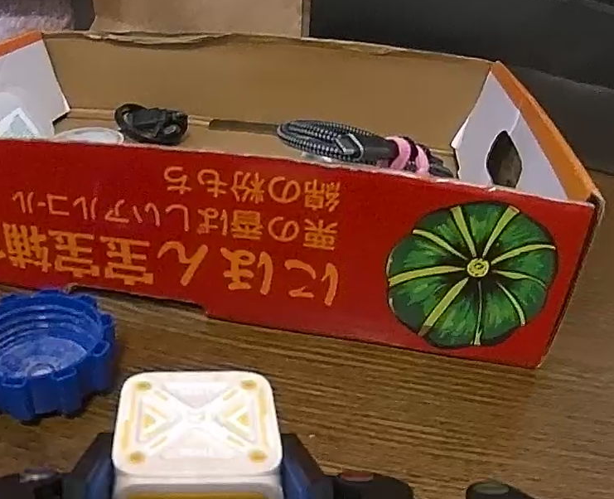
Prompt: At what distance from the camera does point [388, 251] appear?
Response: That's 20.8 cm.

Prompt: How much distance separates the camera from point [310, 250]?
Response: That's 21.2 cm.

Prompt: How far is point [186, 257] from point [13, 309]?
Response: Around 6.6 cm.

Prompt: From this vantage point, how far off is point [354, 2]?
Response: Around 42.8 cm.

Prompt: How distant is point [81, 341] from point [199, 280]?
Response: ~5.0 cm

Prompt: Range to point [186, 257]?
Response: Looks like 22.1 cm.

